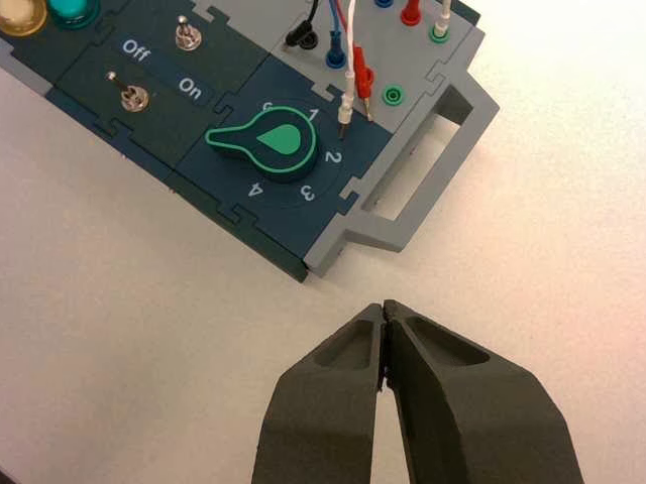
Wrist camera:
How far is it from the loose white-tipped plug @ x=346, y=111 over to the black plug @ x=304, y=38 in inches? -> 2.8 inches
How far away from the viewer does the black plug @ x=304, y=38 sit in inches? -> 11.2 inches
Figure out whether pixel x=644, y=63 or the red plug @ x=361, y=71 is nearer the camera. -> The red plug @ x=361, y=71
